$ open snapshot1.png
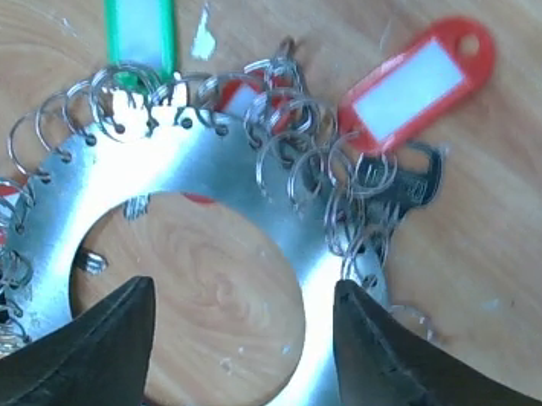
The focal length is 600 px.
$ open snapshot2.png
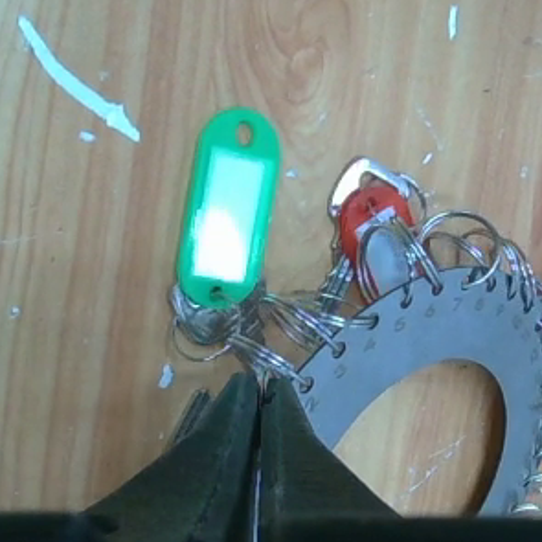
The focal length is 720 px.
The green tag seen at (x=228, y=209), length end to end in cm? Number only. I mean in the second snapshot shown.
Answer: 4.9
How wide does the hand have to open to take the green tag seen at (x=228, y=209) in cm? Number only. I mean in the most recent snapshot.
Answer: 2.2
